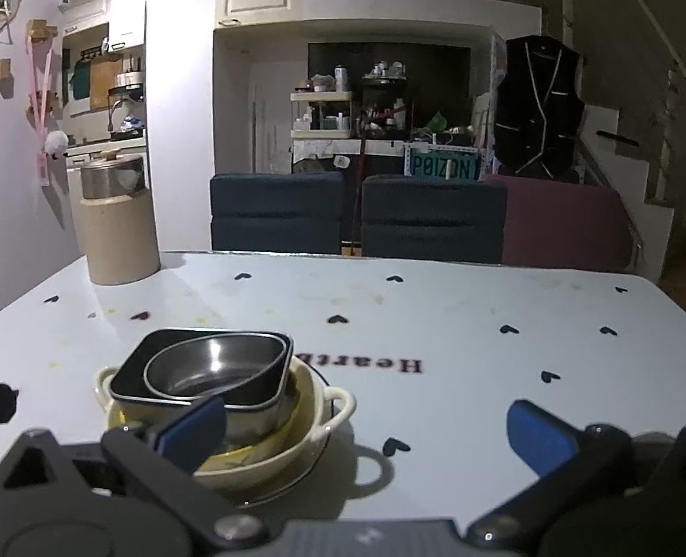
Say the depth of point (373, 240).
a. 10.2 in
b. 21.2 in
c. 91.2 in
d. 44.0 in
d.

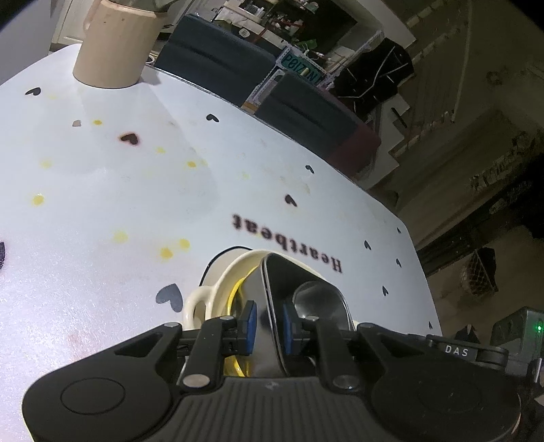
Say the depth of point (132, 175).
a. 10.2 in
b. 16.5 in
a.

